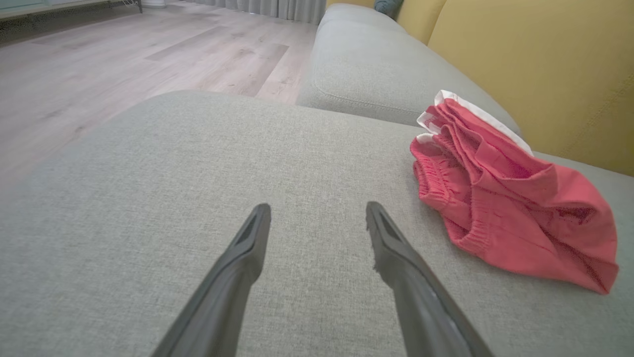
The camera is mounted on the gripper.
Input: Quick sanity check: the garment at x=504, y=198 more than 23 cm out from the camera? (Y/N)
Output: N
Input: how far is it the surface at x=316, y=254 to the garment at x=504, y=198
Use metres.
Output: Close to 0.143 m.
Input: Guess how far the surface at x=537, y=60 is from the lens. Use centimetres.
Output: It's roughly 60.7 cm from the lens.
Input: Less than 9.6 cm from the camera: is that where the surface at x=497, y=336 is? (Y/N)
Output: N
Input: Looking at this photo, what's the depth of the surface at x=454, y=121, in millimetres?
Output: Approximately 209 mm.
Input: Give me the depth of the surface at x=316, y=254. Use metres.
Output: 0.173 m or so.
